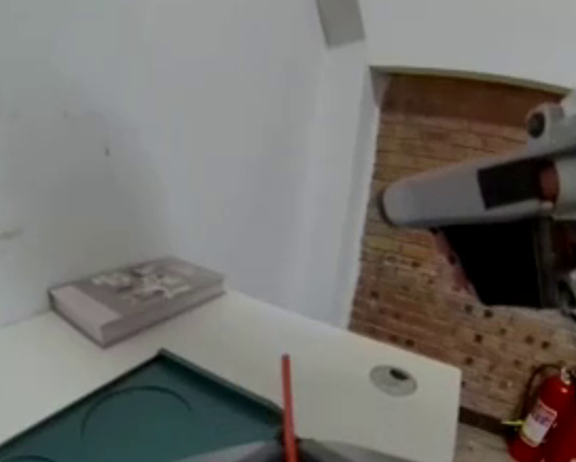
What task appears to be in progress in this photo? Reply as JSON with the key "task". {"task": "handling a thin stick at a white table, though the exact goal is unclear"}
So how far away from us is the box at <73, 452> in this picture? 15.2 centimeters
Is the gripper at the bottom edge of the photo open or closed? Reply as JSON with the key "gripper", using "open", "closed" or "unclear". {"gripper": "unclear"}
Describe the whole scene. A white table stands against a white wall, with a thick grey book-like box and a dark teal tray on it, and a thin red stick rises at the bottom near the gripper. Part of a grey and black robot arm or similar device reaches in from the right. Behind it are an exposed brick recess and a red fire extinguisher on the floor.
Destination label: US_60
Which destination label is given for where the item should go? US_60
